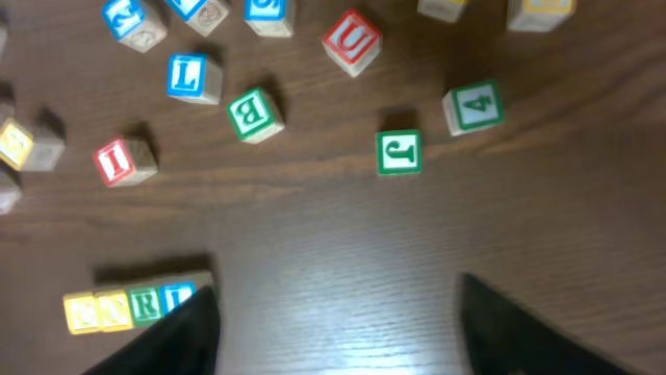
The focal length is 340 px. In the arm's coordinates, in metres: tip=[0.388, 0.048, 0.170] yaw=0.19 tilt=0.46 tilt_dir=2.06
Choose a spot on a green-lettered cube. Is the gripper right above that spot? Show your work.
Green-lettered cube: pixel (399, 144)
Spot straight below the gripper: (362, 231)
Gap right in the image ~ 0.027 m
Gap up in the image ~ 0.066 m
Image right, in the arm's axes = (cos(yaw), sin(yaw)) = (cos(0.19), sin(0.19)) = (0.982, 0.189)
Image up, in the arm's axes = (-sin(yaw), cos(yaw)) = (-0.189, 0.982)
Move = gap right * image right + gap up * image up = 0.027 * (0.982, 0.189) + 0.066 * (-0.189, 0.982) = (0.014, 0.070) m
Target = tip + move = (0.388, 0.048) + (0.014, 0.070) = (0.402, 0.118) m
Distance to move = sqrt(0.014**2 + 0.070**2) = 0.071 m
Lined up (within 0.02 m)? 0.071 >= 0.02, so no
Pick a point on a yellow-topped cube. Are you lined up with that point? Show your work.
Yellow-topped cube: pixel (79, 301)
Spot straight below the gripper: (362, 231)
Gap right in the image ~ -0.233 m
Gap up in the image ~ -0.061 m
Image right, in the arm's axes = (cos(yaw), sin(yaw)) = (cos(0.19), sin(0.19)) = (0.982, 0.189)
Image up, in the arm's axes = (-sin(yaw), cos(yaw)) = (-0.189, 0.982)
Move = gap right * image right + gap up * image up = -0.233 * (0.982, 0.189) + (-0.061) * (-0.189, 0.982) = (-0.217, -0.104) m
Target = tip + move = (0.388, 0.048) + (-0.217, -0.104) = (0.171, -0.056) m
Distance to move = sqrt((-0.217)**2 + (-0.104)**2) = 0.241 m
Lined up (within 0.02 m)? 0.241 >= 0.02, so no
